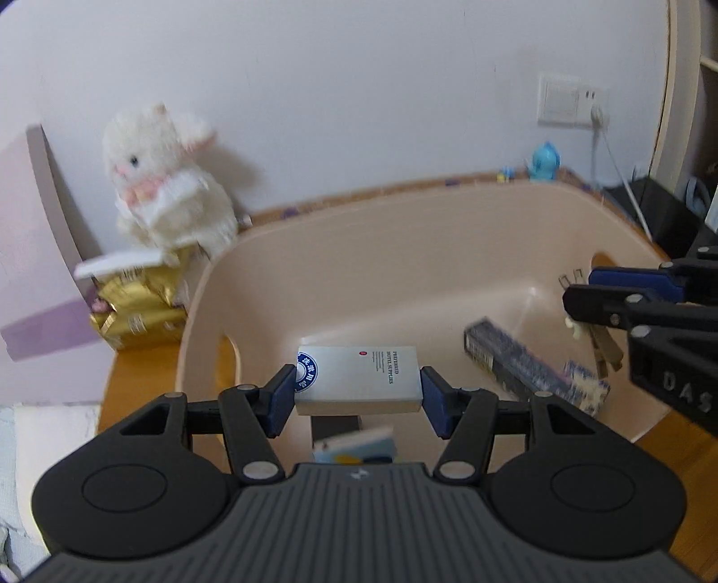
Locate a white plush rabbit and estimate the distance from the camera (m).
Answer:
(166, 180), 0.324 m

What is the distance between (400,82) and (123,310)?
0.451 m

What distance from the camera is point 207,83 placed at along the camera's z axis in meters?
0.345

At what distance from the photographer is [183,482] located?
2.00 inches

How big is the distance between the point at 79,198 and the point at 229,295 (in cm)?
44.4

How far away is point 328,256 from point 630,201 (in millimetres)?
605

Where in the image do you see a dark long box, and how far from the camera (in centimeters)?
[530,368], 21.0 centimeters

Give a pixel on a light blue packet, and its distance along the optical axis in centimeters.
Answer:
(359,444), 18.0 centimeters

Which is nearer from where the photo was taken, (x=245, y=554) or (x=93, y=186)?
(x=245, y=554)

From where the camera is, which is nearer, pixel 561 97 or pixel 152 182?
pixel 152 182

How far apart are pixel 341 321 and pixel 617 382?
0.249 metres

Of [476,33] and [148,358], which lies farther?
[476,33]

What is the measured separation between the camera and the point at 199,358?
0.169m

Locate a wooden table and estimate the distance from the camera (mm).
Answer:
[135, 372], 301 mm

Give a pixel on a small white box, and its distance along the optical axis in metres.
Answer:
[359,379], 0.143 metres

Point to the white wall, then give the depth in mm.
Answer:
(359,90), 395 mm

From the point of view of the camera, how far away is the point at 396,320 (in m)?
0.300

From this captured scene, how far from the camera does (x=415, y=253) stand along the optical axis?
267 mm

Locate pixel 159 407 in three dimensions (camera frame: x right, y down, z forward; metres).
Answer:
(-0.059, 0.034, 0.082)

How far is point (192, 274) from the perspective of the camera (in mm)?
326

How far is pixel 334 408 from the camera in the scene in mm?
140

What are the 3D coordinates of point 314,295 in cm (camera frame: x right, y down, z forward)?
(-3.7, 0.2, 27.5)

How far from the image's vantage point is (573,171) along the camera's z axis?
522 mm
